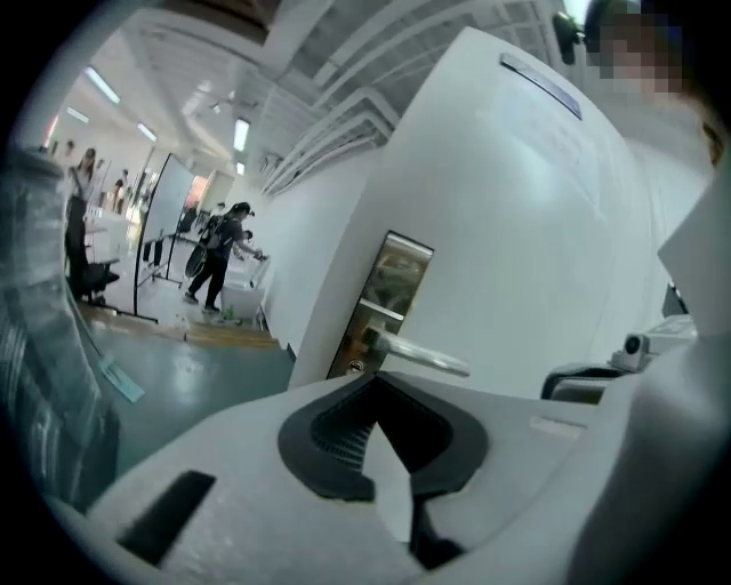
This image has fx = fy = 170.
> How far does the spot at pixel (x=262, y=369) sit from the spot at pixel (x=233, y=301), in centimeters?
133.5 cm.
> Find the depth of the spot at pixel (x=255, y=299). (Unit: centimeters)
221.1 cm.
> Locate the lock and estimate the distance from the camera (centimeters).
(x=356, y=366), 21.9 cm
